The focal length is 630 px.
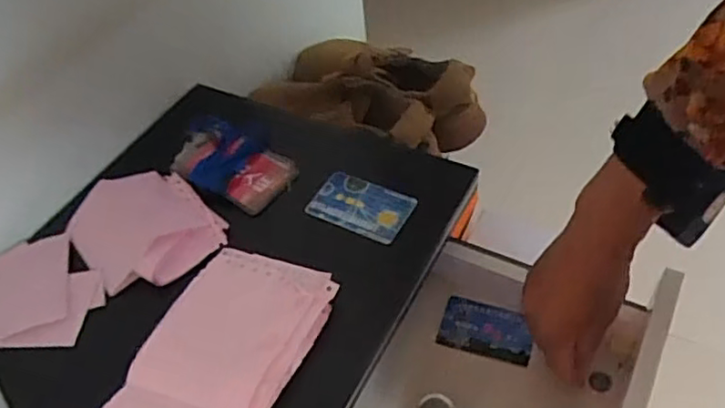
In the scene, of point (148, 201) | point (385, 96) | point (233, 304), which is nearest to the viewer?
point (233, 304)

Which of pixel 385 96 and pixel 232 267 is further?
pixel 385 96

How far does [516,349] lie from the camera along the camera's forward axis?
0.578 m

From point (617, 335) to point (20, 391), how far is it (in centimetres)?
48.3

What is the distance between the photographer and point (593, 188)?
477mm

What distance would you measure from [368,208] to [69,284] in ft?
0.841

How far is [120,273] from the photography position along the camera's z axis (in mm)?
521

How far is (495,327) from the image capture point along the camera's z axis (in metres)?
0.597

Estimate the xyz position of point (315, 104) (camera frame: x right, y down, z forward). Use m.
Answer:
(-0.054, -0.115, 0.726)

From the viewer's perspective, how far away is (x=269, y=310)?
0.469 metres

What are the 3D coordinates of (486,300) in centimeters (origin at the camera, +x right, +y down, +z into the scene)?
(12.0, 9.4, 61.1)

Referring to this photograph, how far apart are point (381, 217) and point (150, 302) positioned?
20.1 cm

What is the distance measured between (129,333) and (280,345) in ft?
0.435

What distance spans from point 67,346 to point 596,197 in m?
0.420

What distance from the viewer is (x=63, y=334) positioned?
49.4 cm

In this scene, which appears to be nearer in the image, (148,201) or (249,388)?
(249,388)

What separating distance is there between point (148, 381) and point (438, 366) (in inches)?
10.11

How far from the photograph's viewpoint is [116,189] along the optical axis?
1.827 ft

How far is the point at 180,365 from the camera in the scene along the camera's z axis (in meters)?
0.451

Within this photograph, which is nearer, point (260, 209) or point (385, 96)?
point (260, 209)

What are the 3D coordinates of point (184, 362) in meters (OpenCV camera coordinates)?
(-0.128, 0.113, 0.452)

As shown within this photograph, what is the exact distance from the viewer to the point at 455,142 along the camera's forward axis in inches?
29.16

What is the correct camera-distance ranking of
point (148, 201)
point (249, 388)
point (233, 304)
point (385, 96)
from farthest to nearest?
1. point (385, 96)
2. point (148, 201)
3. point (233, 304)
4. point (249, 388)
